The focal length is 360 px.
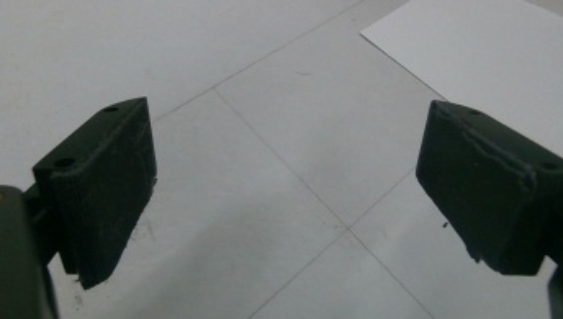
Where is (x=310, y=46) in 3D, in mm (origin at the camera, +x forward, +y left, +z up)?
(193, -15, 61)

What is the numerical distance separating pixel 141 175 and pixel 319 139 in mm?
91

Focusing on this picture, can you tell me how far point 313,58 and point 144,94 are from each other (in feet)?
0.29

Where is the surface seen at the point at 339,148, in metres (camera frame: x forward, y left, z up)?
(0.163, -0.026, 0.005)

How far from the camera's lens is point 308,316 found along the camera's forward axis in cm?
12.7

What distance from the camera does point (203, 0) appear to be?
204mm

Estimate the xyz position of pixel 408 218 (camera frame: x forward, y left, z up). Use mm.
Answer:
(149, -52, -24)

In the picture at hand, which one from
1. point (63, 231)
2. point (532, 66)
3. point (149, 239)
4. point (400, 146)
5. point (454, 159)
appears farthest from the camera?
point (532, 66)

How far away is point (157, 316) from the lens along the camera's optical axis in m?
0.12

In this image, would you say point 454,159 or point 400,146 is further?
point 400,146

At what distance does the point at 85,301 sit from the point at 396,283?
0.11 metres

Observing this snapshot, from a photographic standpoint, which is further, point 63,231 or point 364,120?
point 364,120

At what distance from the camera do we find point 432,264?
0.462ft

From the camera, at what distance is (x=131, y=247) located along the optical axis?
13.2 centimetres

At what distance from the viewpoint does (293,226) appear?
143 millimetres

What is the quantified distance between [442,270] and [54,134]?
17.2cm

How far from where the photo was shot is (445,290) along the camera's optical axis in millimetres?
136

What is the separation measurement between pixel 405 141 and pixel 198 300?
0.371ft

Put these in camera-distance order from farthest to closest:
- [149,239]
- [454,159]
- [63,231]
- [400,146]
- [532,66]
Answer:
[532,66]
[400,146]
[149,239]
[454,159]
[63,231]

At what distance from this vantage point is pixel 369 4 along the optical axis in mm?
215

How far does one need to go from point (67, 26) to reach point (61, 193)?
0.16 meters

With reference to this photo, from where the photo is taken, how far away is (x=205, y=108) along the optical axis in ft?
0.55

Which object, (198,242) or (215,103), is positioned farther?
(215,103)
